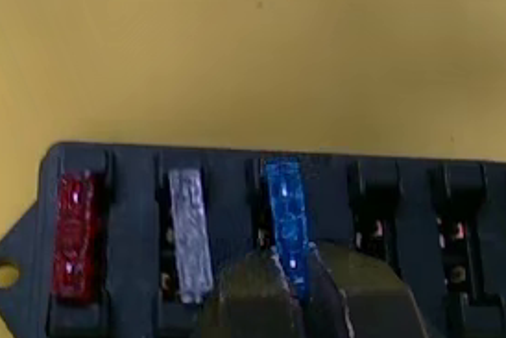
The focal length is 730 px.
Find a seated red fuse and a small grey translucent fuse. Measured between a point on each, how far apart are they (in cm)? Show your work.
Seated red fuse: pixel (76, 228), depth ≈ 11.0 cm
Small grey translucent fuse: pixel (191, 244), depth ≈ 11.1 cm
Difference across the image ≈ 1.8 cm
Depth difference = 11.1 - 11.0 = 0.1 cm
Total distance = sqrt(difference across the image^2 + depth difference^2) = sqrt(1.8^2 + 0.1^2) = 1.8 cm
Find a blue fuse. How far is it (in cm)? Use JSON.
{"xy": [281, 172], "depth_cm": 11.1}
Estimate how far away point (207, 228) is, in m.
0.114
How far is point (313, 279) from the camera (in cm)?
8.7
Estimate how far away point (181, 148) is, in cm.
11.9
